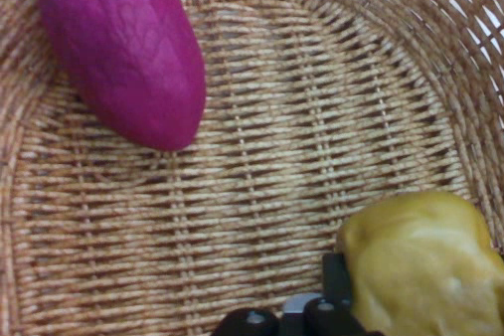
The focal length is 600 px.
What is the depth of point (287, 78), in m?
0.25
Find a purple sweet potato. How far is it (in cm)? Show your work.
Position in the image: (119, 37)
Edge pixels: (62, 62), (183, 10)
Size in pixels = sqrt((183 - 62)^2 + (62 - 10)^2) = 132 px
Physical size: about 4.5 cm
Distance from the camera = focal length * physical size / size in pixels = 600 * 4.5 / 132 = 20.5 cm
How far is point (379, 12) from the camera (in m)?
0.25
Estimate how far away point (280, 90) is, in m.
0.25
